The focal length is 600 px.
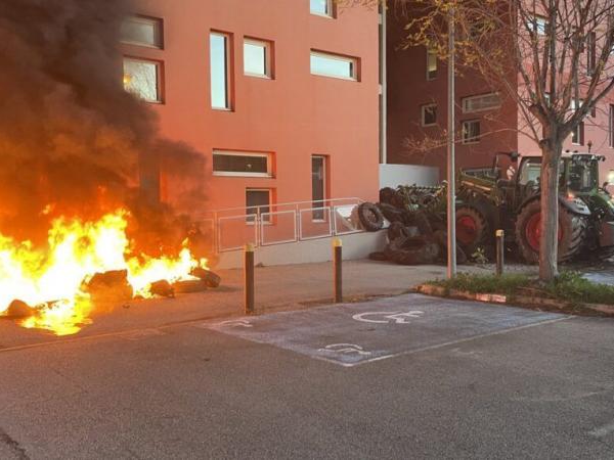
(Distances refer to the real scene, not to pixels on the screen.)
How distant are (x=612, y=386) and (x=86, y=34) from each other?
918 cm

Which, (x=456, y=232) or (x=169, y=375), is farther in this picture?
(x=456, y=232)

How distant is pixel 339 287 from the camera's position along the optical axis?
9.34m

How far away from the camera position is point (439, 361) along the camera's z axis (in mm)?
5788

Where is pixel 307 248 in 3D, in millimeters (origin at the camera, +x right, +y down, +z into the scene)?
(11, 476, 15232)

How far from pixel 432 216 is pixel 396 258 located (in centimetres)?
204

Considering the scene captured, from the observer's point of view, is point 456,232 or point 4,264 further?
point 456,232

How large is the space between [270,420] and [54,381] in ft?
6.73

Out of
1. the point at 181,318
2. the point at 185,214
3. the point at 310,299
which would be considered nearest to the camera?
the point at 181,318

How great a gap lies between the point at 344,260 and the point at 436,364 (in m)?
10.0

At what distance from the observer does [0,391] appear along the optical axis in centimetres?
476

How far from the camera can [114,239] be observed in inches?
400

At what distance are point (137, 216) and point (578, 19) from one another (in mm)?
7648

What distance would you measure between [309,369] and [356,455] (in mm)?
1915

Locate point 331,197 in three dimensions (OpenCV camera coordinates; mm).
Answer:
(682, -918, 17242)

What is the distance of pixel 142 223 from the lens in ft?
33.9

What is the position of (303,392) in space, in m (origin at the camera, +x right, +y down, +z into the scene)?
(-0.03, 1.29, 4.81)

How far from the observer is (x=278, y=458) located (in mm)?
3542

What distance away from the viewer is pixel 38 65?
9550 millimetres

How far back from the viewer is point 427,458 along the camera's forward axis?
356 centimetres

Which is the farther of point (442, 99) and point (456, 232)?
point (442, 99)

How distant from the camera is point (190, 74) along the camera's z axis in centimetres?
1425

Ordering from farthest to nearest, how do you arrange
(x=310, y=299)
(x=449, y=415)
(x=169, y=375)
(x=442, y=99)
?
(x=442, y=99) → (x=310, y=299) → (x=169, y=375) → (x=449, y=415)
